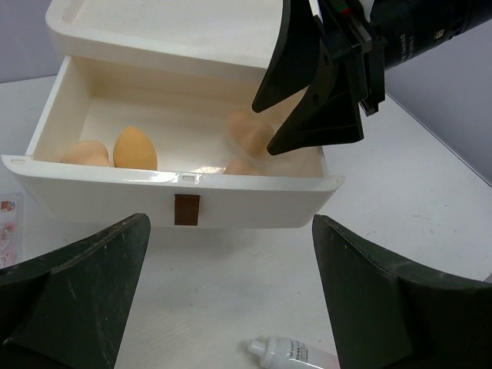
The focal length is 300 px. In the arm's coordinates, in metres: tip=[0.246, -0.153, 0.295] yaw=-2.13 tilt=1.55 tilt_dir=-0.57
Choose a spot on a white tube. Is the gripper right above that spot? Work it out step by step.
White tube: at (277, 353)
Spot straight below the gripper: (190, 339)
Gap right in the picture ≈ 0.099 m
Gap up in the picture ≈ -0.017 m
Picture right, in the arm's axes = (cos(yaw), sin(yaw)) = (cos(-2.13), sin(-2.13)) = (-0.531, -0.848)
Picture up, in the arm's axes = (-sin(yaw), cos(yaw)) = (0.848, -0.531)
Move = gap right * picture right + gap up * picture up = 0.099 * (-0.531, -0.848) + (-0.017) * (0.848, -0.531) = (-0.067, -0.075) m
New position = tip + move = (0.246, -0.153) + (-0.067, -0.075) = (0.179, -0.228) m
Distance to move = sqrt((-0.067)^2 + (-0.075)^2) = 0.101 m
Lined up (within 0.02 m)? 0.101 >= 0.02, so no
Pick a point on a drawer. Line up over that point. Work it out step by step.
Drawer: at (98, 98)
Spot straight below the gripper: (190, 339)
Gap right in the picture ≈ -0.138 m
Gap up in the picture ≈ 0.210 m
Picture right, in the arm's axes = (cos(yaw), sin(yaw)) = (cos(-2.13), sin(-2.13)) = (-0.531, -0.848)
Picture up, in the arm's axes = (-sin(yaw), cos(yaw)) = (0.848, -0.531)
Move = gap right * picture right + gap up * picture up = -0.138 * (-0.531, -0.848) + 0.210 * (0.848, -0.531) = (0.251, 0.006) m
New position = tip + move = (0.246, -0.153) + (0.251, 0.006) = (0.497, -0.147) m
Distance to move = sqrt(0.251^2 + 0.006^2) = 0.251 m
Lined up before moving (within 0.02 m)? 0.251 >= 0.02, so no
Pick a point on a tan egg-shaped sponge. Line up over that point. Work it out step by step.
Tan egg-shaped sponge: at (134, 153)
Spot straight below the gripper: (190, 339)
Gap right in the picture ≈ -0.076 m
Gap up in the picture ≈ 0.116 m
Picture right, in the arm's axes = (cos(yaw), sin(yaw)) = (cos(-2.13), sin(-2.13)) = (-0.531, -0.848)
Picture up, in the arm's axes = (-sin(yaw), cos(yaw)) = (0.848, -0.531)
Move = gap right * picture right + gap up * picture up = -0.076 * (-0.531, -0.848) + 0.116 * (0.848, -0.531) = (0.139, 0.003) m
New position = tip + move = (0.246, -0.153) + (0.139, 0.003) = (0.385, -0.150) m
Distance to move = sqrt(0.139^2 + 0.003^2) = 0.139 m
Lined up before moving (within 0.02 m)? 0.139 >= 0.02, so no
